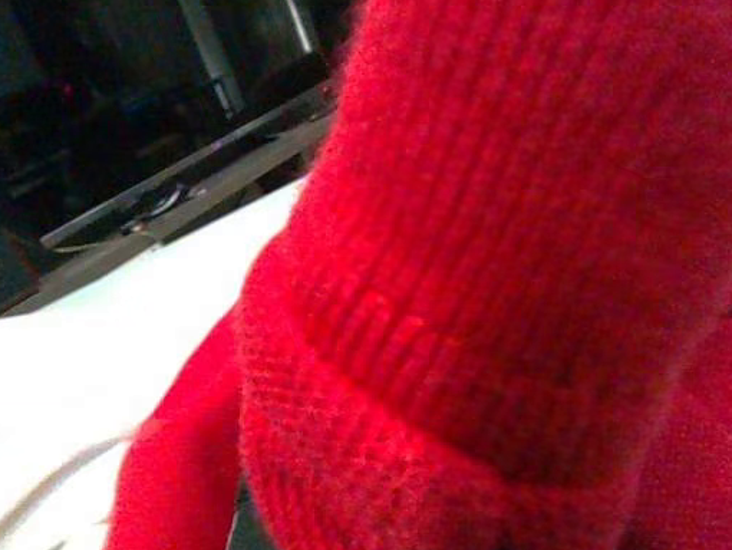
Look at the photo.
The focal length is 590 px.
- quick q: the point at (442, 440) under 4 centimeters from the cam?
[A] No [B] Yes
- [A]
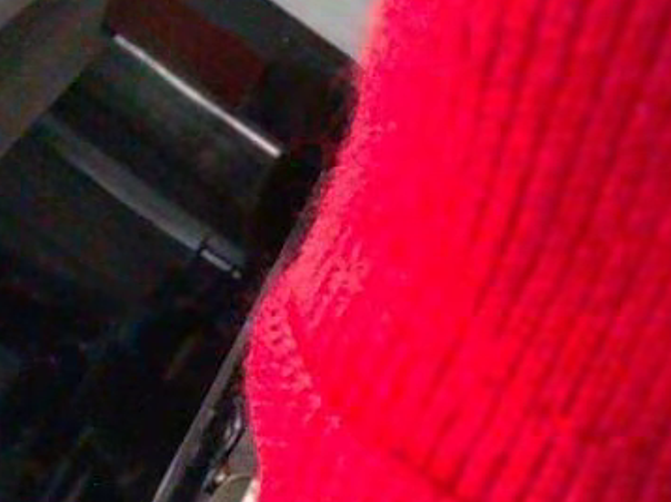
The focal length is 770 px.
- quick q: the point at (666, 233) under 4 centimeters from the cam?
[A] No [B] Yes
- [A]
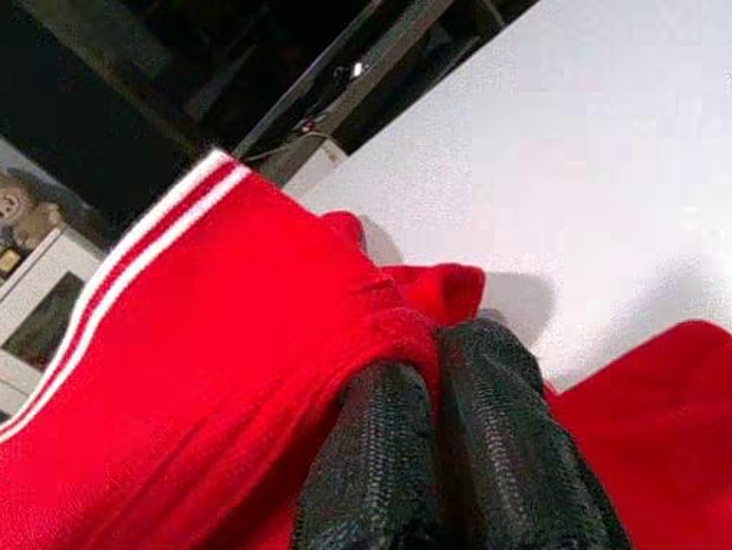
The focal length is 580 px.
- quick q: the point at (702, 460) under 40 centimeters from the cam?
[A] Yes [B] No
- [A]
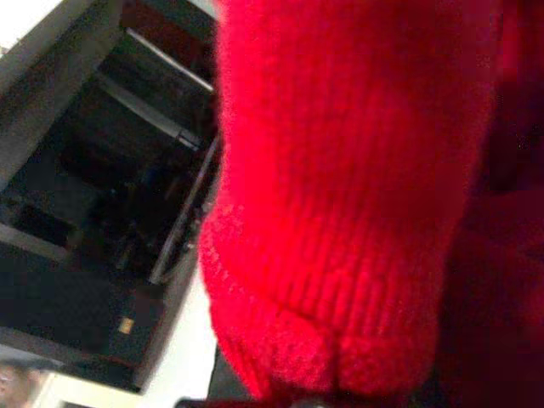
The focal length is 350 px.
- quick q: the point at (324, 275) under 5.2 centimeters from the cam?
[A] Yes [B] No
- [B]
